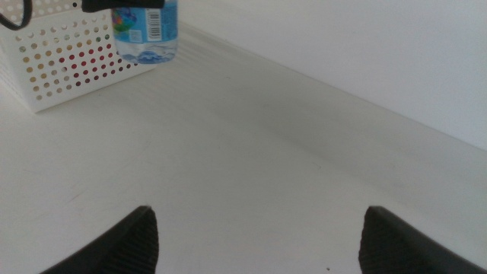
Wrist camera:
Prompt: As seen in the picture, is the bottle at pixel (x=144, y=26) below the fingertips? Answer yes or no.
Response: no

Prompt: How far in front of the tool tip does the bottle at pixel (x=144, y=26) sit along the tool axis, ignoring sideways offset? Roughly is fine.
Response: 10 inches

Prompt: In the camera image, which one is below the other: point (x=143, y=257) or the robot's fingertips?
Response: point (x=143, y=257)

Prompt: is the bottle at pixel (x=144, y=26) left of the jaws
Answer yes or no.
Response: yes

